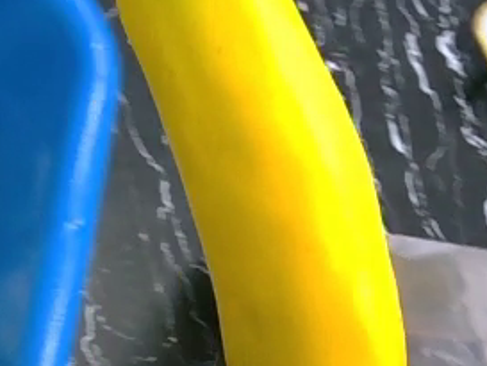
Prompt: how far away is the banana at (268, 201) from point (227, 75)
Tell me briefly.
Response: Around 2.0 cm, point to point.

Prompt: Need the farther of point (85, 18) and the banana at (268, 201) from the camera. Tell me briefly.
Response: Point (85, 18) is the farther one.

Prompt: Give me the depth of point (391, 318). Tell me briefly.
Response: 12.3 cm.

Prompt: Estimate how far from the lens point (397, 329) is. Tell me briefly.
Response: 12.4 cm, roughly.

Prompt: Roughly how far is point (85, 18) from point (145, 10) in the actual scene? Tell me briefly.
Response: Roughly 18.1 cm in a straight line.

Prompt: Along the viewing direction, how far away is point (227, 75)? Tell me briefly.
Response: It's roughly 12.1 cm from the lens.

